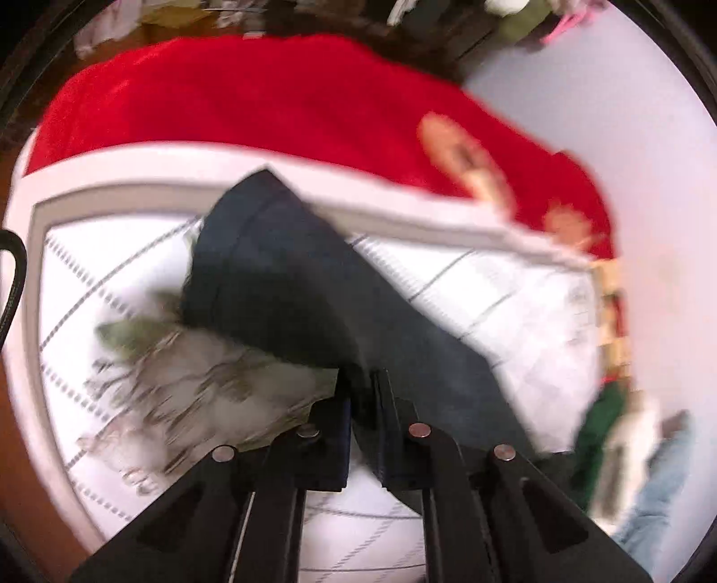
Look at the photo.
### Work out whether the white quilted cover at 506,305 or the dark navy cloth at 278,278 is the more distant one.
white quilted cover

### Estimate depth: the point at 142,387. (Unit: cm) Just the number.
9.1

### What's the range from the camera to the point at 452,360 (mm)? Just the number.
173

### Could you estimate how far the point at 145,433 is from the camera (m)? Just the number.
0.086

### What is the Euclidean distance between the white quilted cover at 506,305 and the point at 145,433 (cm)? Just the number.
29.0

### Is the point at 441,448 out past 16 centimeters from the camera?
nope

